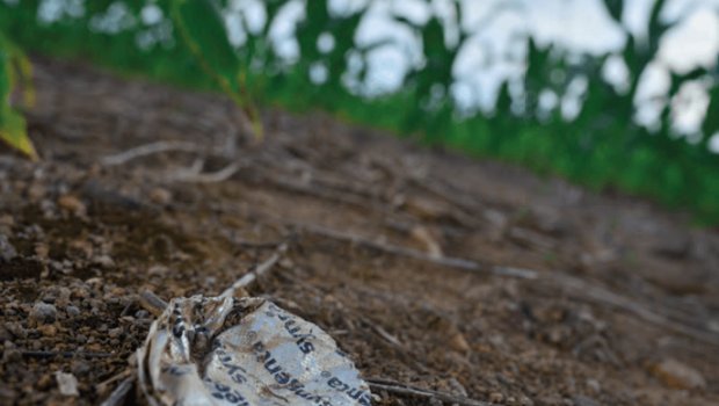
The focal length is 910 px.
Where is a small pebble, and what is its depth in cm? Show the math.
Location: (677, 375)
Edges: (652, 368), (705, 383)
Size in pixels = √((705 - 652)² + (383 - 368)²) = 55 px
True size ≈ 3.2 cm
Depth = focal length × true size / size in pixels = 910 × 3.2 / 55 = 52.9 cm
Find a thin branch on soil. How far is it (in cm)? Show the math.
Location: (415, 254)
Edges: (292, 224), (536, 277)
Size in pixels = √((536 - 292)² + (277 - 224)²) = 250 px
True size ≈ 16.0 cm
Depth = focal length × true size / size in pixels = 910 × 16.0 / 250 = 58.2 cm
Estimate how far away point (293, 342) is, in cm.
38.7
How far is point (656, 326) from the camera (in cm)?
60.4
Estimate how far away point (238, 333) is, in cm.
38.3
